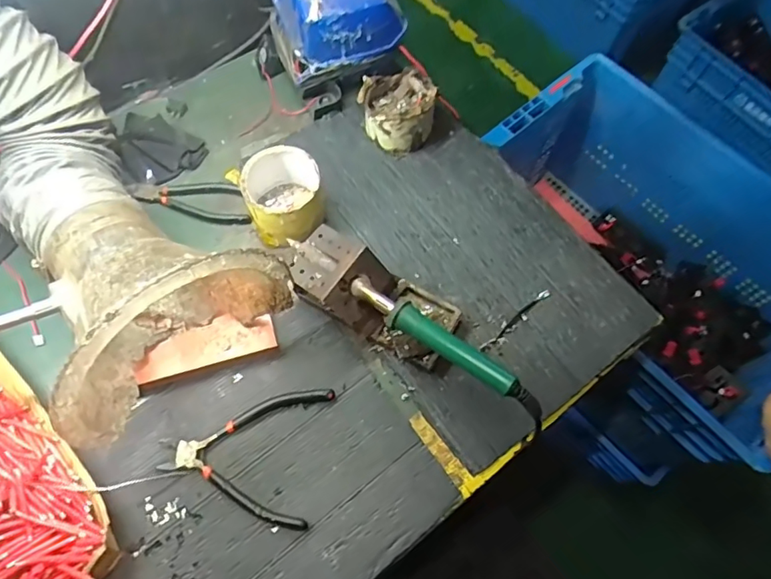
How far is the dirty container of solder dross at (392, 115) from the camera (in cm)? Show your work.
Opposite edges: (405, 67), (405, 152)
Actual span across the line of sight ≈ 10.3 cm
Apparent span = 152 - 67 = 85 px
Focal length ≈ 530 px
Depth = focal length × actual span / apparent span = 530 × 10.3 / 85 = 64.2 cm
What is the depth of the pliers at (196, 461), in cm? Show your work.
Opposite edges: (159, 469), (335, 393)
Actual span across the line of sight ≈ 17.9 cm
Apparent span = √((335 - 159)² + (469 - 393)²) = 192 px
Depth = focal length × actual span / apparent span = 530 × 17.9 / 192 = 49.4 cm
